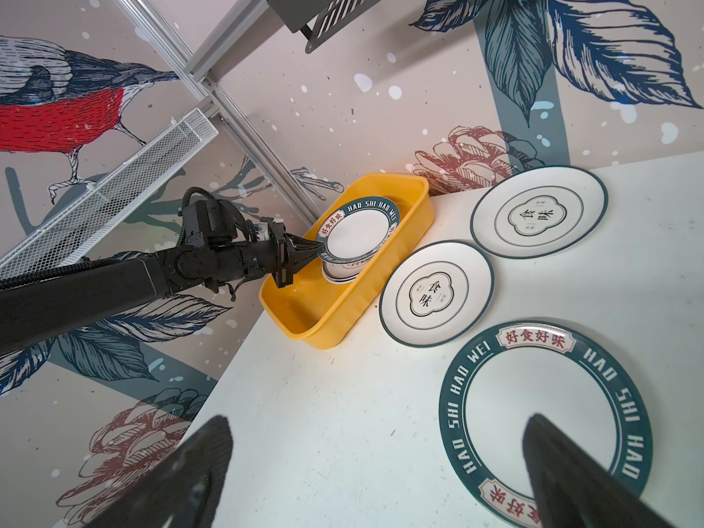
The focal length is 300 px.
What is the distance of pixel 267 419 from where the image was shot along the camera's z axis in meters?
0.49

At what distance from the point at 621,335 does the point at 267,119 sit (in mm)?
733

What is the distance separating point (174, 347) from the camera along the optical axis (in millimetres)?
653

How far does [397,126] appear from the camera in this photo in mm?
552

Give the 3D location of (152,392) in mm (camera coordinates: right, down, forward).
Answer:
(-390, 238, 627)

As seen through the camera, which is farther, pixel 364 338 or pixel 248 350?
pixel 248 350

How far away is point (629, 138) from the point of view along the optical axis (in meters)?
0.38

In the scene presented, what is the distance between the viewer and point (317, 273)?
2.174ft

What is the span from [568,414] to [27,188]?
79.8cm

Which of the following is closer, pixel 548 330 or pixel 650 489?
pixel 650 489

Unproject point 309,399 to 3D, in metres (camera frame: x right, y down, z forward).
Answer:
(-0.063, 0.196, 0.467)

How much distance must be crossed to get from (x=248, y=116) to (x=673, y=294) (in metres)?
0.80

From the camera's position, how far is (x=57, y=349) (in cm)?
53.9

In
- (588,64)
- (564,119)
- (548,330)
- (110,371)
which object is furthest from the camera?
(110,371)

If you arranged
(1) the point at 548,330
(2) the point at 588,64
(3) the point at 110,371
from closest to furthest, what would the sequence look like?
1. (1) the point at 548,330
2. (2) the point at 588,64
3. (3) the point at 110,371

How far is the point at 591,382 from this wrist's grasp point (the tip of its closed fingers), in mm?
285

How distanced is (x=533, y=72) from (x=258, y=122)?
0.58m

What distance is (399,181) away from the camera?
1.932 ft

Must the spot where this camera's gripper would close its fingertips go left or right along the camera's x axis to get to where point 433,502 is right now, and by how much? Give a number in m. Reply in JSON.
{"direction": "right", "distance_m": 0.075}

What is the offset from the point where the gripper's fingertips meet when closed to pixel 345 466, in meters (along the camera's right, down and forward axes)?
(-0.013, 0.183, 0.274)

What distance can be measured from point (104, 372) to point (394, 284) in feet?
1.78

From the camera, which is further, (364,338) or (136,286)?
(364,338)

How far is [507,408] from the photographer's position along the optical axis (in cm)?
29.7

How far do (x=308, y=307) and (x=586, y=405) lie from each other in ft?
1.55

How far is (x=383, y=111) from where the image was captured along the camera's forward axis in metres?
0.54

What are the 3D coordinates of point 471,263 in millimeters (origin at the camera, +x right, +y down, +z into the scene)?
(181, 0, 430)

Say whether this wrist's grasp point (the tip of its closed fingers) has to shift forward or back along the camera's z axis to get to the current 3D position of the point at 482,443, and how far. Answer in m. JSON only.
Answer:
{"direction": "forward", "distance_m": 0.196}
